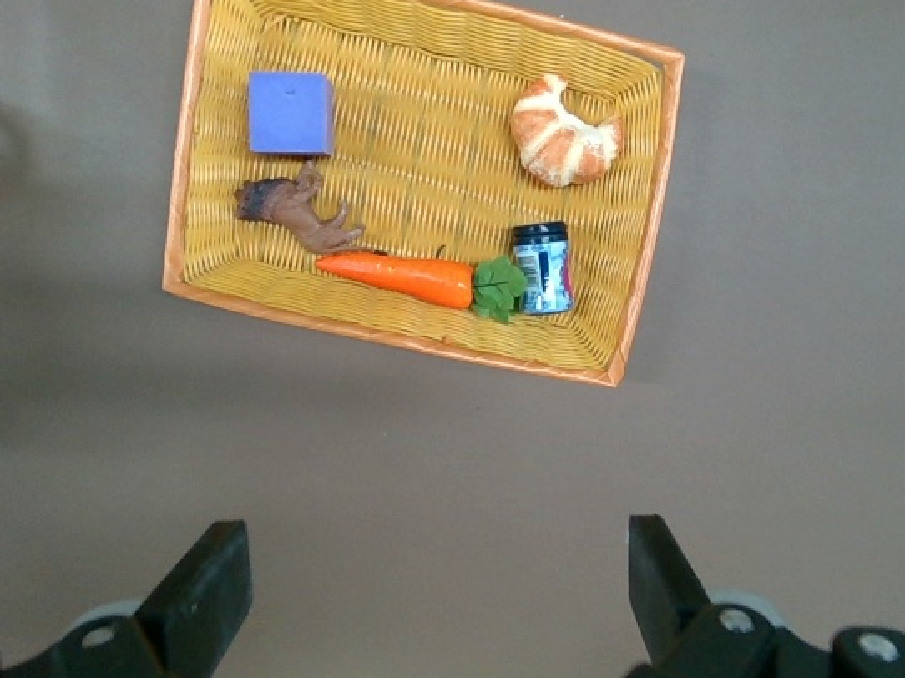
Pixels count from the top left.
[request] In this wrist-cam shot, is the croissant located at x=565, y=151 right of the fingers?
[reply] Yes.
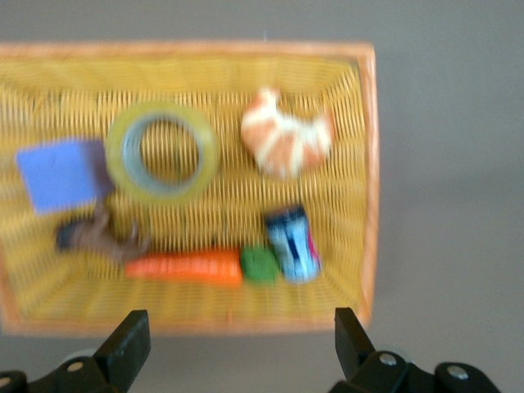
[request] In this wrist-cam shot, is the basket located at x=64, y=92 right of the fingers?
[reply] No.
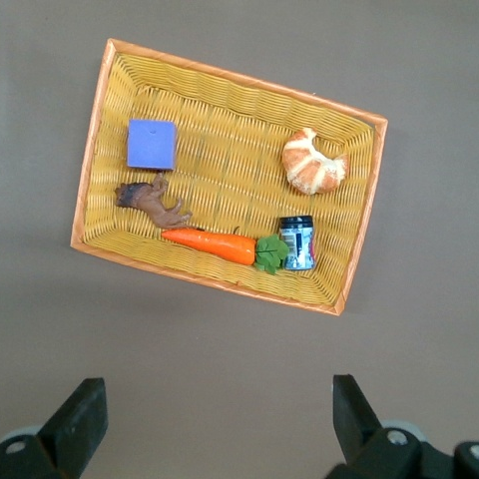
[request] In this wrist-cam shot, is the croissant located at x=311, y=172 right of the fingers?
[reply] Yes.
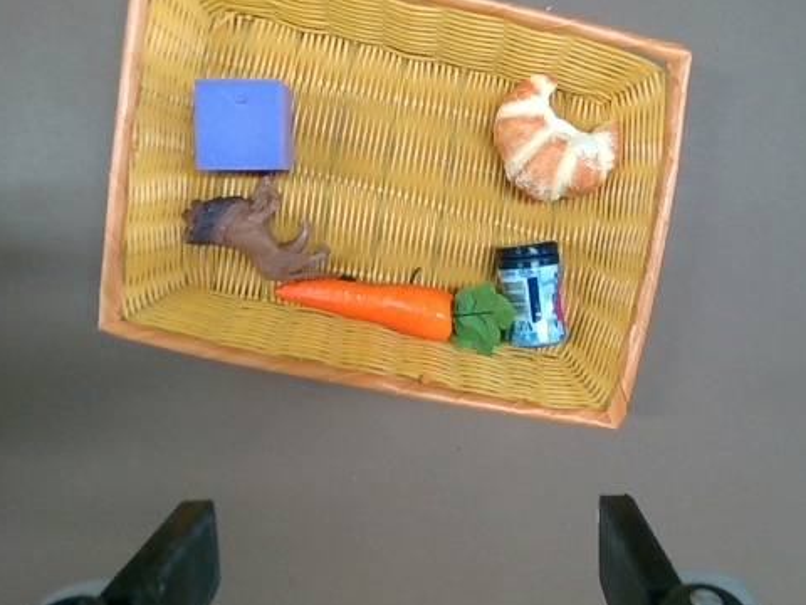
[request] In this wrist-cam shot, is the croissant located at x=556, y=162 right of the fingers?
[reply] Yes.
